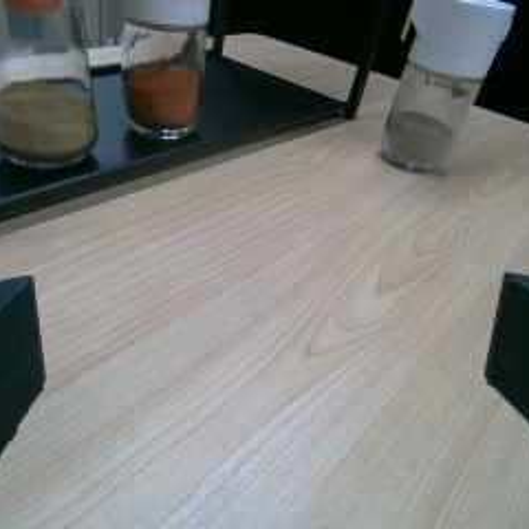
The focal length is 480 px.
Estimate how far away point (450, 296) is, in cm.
27.3
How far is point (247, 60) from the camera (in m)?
0.646
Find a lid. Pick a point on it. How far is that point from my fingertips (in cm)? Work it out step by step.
Where the fingertips would meet: at (257, 292), depth ≈ 11.2 cm
Lid: at (461, 27), depth ≈ 33.2 cm
Forward = object depth − fingertip depth = 33.2 − 11.2 = 22.0 cm
Right of the fingertips ≈ 16.5 cm
Down from the fingertips ≈ -17.3 cm
Straight-line distance = √(forward² + right² + down²) = √(22.0² + 16.5² + (-17.3)²) = 32.5 cm
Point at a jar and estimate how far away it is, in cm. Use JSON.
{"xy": [36, 65], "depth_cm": 26.9}
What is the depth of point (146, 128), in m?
0.363
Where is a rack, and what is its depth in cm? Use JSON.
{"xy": [254, 95], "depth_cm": 48.2}
